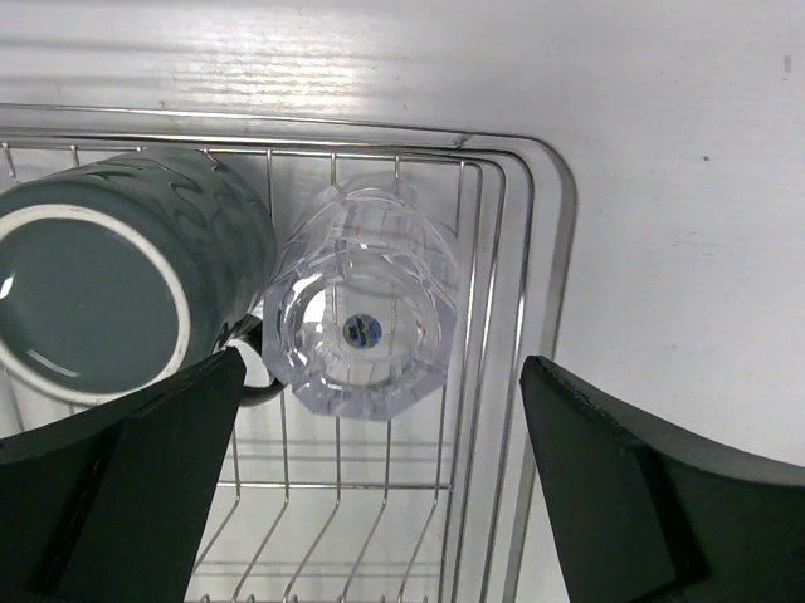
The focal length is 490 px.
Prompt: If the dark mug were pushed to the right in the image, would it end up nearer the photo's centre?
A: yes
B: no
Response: A: yes

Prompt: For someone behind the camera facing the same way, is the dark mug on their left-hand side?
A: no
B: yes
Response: B: yes

